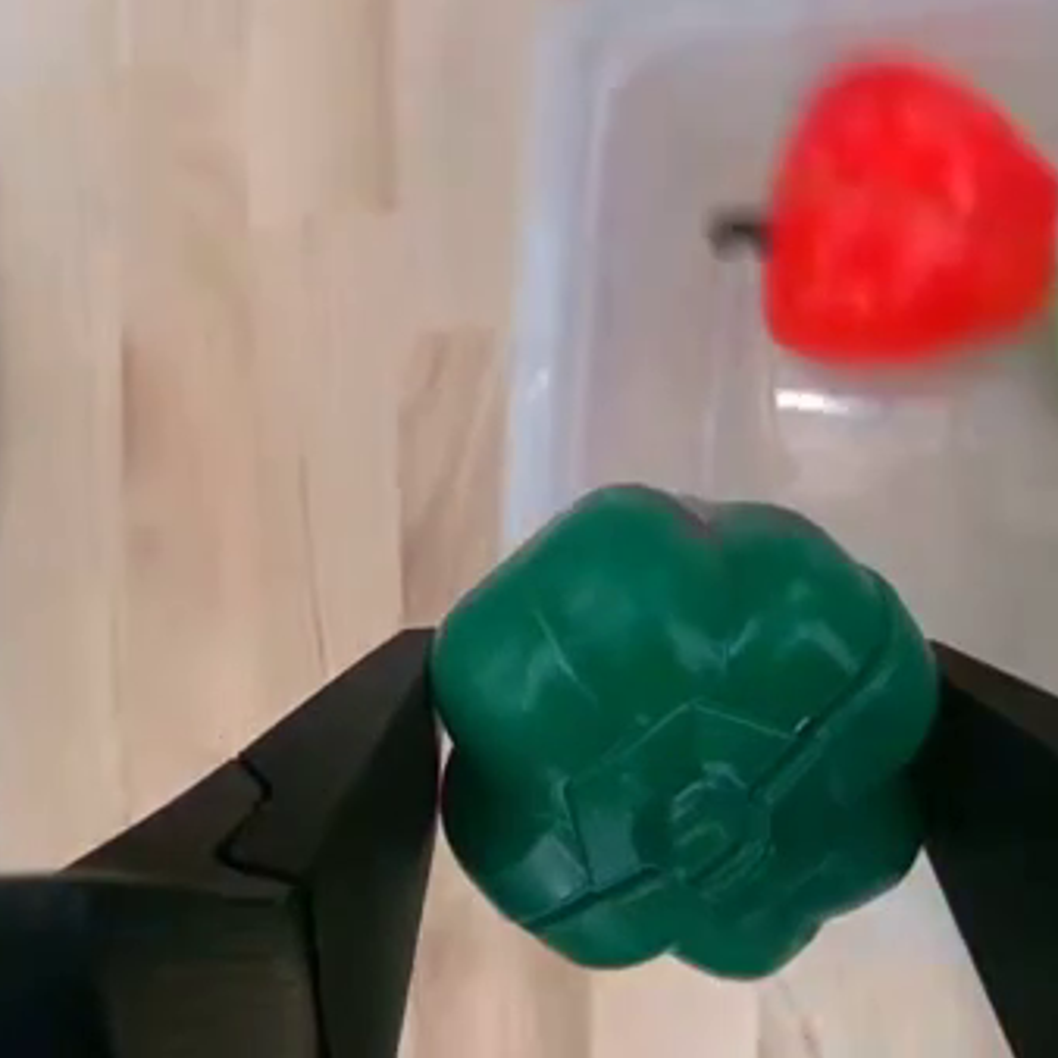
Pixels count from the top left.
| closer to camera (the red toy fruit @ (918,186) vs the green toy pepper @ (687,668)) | the green toy pepper |
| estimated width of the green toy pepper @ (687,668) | 4.2cm |
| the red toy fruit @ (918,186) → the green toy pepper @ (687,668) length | 12.7cm |
